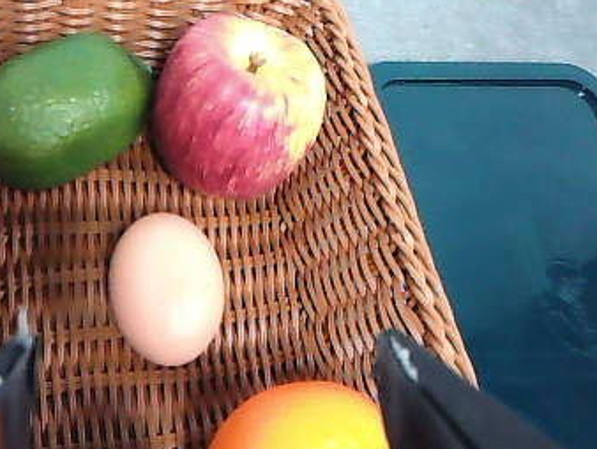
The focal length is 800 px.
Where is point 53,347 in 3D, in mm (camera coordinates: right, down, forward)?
(-95, 48, 309)

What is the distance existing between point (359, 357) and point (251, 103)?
110 millimetres

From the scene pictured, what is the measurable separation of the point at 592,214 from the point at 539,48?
0.116 meters

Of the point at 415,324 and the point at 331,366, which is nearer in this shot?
the point at 415,324

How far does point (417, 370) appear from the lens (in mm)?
115

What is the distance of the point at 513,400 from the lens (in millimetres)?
381

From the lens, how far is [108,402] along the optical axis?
0.306 meters

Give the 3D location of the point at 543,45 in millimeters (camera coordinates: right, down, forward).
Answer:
(150, -111, 509)

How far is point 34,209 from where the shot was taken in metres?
0.328

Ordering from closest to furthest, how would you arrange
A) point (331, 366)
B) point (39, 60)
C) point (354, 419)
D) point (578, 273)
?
1. point (354, 419)
2. point (39, 60)
3. point (331, 366)
4. point (578, 273)

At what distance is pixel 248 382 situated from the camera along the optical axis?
1.085 ft

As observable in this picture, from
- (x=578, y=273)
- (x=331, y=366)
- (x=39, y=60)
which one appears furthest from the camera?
(x=578, y=273)

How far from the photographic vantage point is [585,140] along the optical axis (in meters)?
0.476

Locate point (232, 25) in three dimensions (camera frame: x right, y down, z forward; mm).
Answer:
(-27, -82, 324)

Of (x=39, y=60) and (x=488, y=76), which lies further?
(x=488, y=76)

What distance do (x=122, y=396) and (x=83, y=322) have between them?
1.28 inches

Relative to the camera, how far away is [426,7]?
48.8 cm

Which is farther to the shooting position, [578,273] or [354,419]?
[578,273]

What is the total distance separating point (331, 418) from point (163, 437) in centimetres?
7.4

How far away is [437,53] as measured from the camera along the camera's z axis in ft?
1.550

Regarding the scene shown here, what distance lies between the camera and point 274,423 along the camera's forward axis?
269 millimetres

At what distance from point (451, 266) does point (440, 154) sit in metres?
0.065

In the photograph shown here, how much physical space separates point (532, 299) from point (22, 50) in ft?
0.888
